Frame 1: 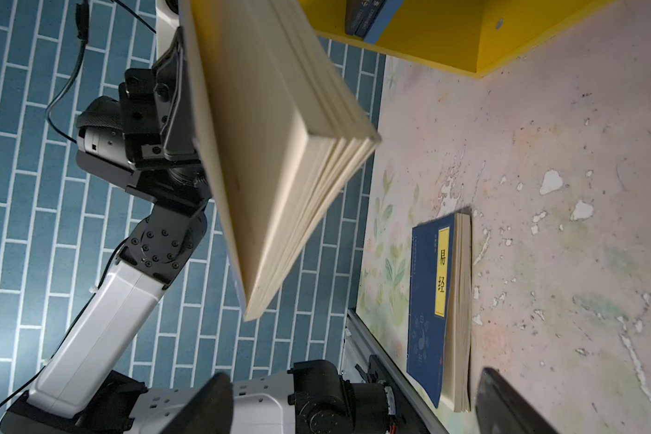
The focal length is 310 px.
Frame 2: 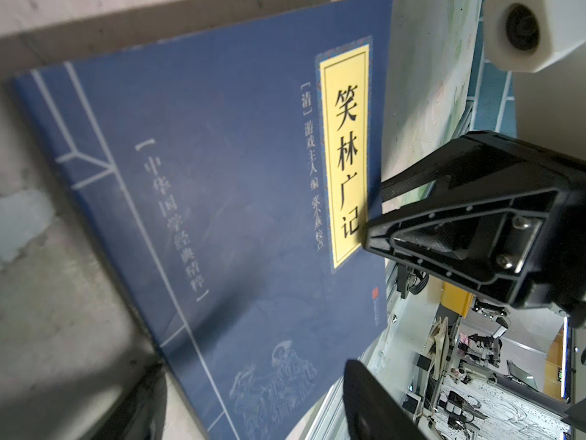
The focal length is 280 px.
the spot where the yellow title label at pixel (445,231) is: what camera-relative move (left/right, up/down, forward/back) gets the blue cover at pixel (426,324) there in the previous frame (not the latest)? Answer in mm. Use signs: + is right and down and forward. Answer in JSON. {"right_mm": 17, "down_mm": -106, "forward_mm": -18}
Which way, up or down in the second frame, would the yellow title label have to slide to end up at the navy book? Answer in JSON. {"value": "down"}
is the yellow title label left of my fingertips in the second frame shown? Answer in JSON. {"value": false}
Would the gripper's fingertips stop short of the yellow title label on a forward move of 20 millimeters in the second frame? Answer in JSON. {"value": true}
